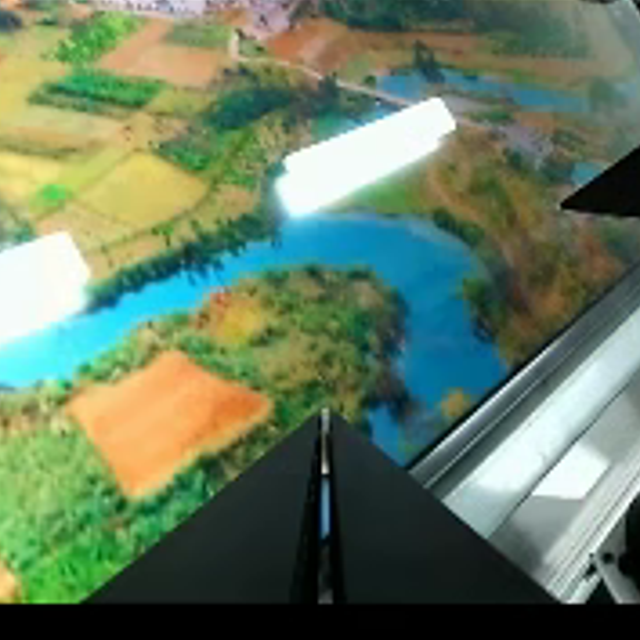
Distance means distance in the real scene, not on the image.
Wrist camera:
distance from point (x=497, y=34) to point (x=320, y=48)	24.1 cm
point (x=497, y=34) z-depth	81.5 cm
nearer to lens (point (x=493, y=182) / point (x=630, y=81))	point (x=493, y=182)
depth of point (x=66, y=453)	42.6 cm
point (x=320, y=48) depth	65.3 cm
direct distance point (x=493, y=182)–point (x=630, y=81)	33.2 cm
